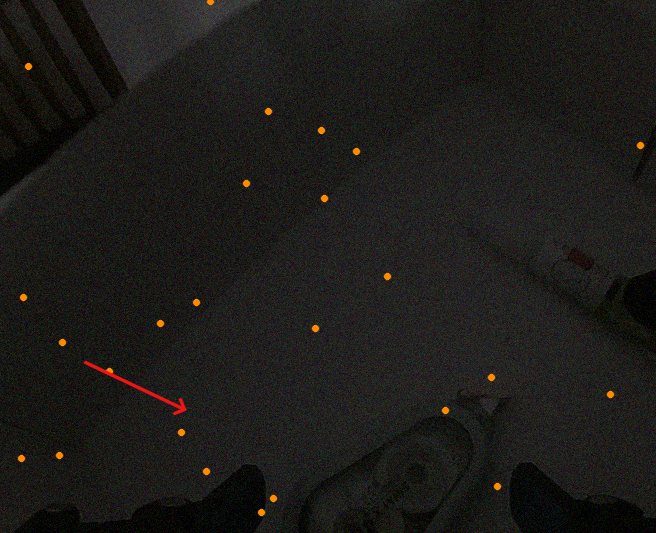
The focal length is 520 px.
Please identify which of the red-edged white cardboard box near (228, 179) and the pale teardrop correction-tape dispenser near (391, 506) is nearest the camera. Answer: The pale teardrop correction-tape dispenser.
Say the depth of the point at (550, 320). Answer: 7.5 in.
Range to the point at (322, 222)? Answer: 9.2 in.
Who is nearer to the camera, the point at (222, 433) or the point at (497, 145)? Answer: The point at (222, 433).
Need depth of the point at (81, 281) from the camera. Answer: 6.5 in.
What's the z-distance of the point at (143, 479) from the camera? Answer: 7.5 in.
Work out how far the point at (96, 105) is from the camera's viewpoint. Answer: 34.0 in.
